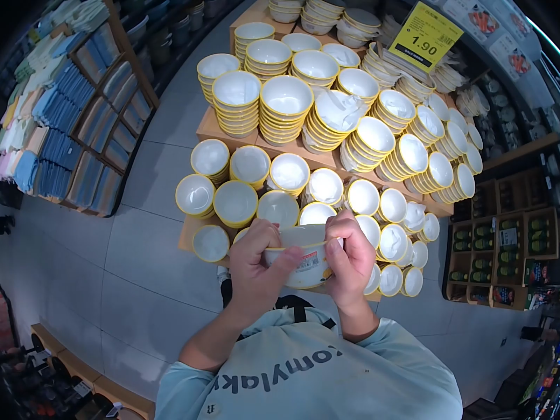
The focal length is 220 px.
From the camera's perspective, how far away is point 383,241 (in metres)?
0.647

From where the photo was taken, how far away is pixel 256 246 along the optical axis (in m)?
0.230

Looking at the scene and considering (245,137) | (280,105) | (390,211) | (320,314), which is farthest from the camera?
(390,211)

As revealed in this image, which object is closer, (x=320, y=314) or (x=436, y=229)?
(x=320, y=314)

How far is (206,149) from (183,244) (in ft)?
1.160

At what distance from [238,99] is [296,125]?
0.165m

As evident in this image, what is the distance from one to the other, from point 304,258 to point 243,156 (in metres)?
0.483

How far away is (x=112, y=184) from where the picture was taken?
1319 mm

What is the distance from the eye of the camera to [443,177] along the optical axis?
1.779ft

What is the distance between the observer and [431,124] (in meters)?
0.525

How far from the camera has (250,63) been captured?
1.497ft

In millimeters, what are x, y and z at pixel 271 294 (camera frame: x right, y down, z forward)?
(-10, 93, 223)

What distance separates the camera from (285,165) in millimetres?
640

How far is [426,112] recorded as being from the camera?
524 millimetres

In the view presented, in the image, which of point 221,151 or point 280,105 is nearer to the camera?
point 280,105

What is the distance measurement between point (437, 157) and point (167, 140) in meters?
1.962

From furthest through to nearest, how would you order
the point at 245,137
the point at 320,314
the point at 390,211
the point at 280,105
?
the point at 390,211
the point at 245,137
the point at 320,314
the point at 280,105

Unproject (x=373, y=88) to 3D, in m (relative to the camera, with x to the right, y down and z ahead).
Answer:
(0.258, -0.348, 0.493)

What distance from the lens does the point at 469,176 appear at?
537 millimetres

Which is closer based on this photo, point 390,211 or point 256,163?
point 256,163

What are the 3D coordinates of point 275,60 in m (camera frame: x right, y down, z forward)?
(-0.017, -0.413, 0.484)

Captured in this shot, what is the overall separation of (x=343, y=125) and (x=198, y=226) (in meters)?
0.557

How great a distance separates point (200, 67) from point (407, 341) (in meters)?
0.800
